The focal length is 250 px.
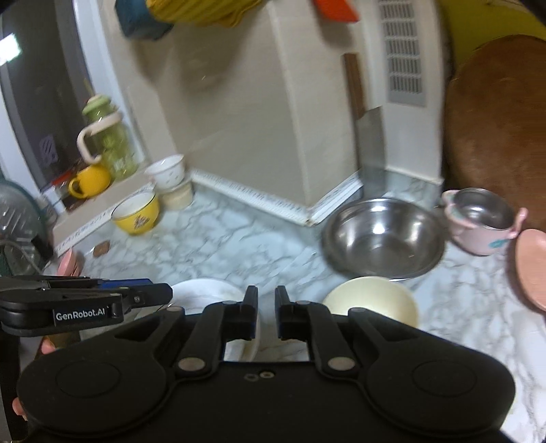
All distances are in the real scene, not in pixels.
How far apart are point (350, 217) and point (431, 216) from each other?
0.14 m

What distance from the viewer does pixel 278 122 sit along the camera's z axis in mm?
346

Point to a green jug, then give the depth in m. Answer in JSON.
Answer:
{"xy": [109, 143], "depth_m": 0.580}

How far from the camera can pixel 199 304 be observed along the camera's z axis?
0.38m

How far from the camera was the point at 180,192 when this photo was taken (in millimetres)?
647

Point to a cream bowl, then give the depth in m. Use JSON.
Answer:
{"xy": [372, 298], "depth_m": 0.307}

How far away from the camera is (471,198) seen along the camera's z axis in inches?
14.20

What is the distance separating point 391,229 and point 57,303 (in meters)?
0.47

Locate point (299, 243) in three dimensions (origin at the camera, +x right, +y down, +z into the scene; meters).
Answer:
(0.057, 0.022, 0.457)

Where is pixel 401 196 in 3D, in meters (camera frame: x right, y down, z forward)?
(0.300, -0.079, 0.511)

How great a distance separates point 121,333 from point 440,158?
54.5 cm

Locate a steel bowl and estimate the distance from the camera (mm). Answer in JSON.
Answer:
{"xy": [382, 235], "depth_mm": 430}

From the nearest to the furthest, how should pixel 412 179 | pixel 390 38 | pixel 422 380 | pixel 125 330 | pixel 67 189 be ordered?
1. pixel 422 380
2. pixel 125 330
3. pixel 390 38
4. pixel 412 179
5. pixel 67 189

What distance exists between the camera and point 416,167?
0.46 metres

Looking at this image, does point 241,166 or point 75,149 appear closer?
point 241,166

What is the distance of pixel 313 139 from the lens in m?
0.36

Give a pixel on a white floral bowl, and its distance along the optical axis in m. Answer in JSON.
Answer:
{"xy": [167, 170], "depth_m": 0.586}

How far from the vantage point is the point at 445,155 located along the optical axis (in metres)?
0.39

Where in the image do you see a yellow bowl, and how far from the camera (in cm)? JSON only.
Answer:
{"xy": [137, 213], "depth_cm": 54.9}

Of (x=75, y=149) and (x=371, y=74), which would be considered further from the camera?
(x=75, y=149)

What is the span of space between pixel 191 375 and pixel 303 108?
13.71 inches

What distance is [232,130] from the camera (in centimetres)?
43.9
